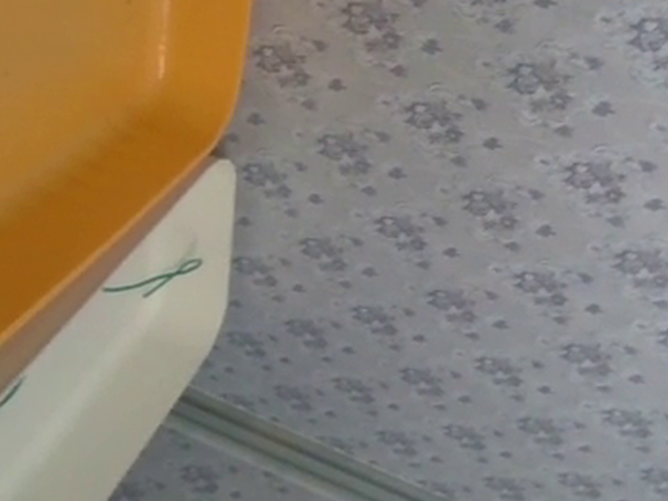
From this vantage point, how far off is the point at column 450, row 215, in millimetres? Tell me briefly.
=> The camera sees the point at column 450, row 215 at a depth of 629 mm.
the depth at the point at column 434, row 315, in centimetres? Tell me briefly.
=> The depth of the point at column 434, row 315 is 70.6 cm.
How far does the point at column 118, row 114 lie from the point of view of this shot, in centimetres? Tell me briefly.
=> The camera sees the point at column 118, row 114 at a depth of 57.0 cm.
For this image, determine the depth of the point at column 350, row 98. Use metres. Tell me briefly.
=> From the viewpoint of this photo, the point at column 350, row 98 is 0.599 m away.
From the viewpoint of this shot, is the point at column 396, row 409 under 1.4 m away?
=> yes
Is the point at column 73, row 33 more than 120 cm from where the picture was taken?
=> no
